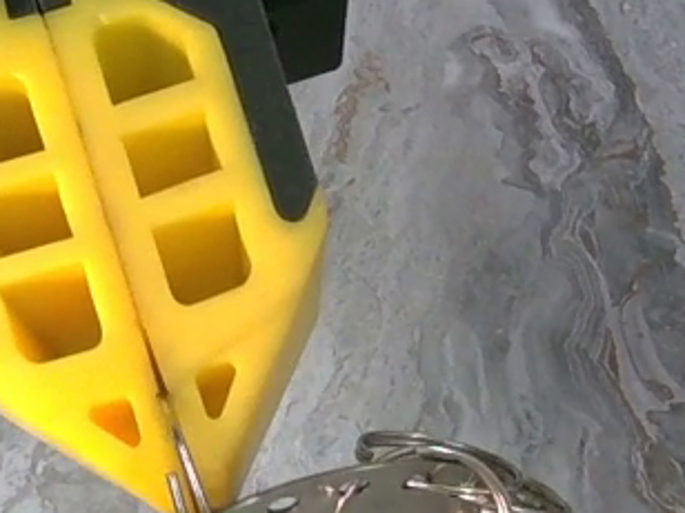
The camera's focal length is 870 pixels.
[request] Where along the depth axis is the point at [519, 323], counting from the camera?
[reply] 33.1 cm
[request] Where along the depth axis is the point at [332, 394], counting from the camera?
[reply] 30.9 cm
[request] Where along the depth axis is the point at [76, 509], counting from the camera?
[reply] 27.7 cm
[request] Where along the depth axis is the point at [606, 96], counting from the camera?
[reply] 40.5 cm
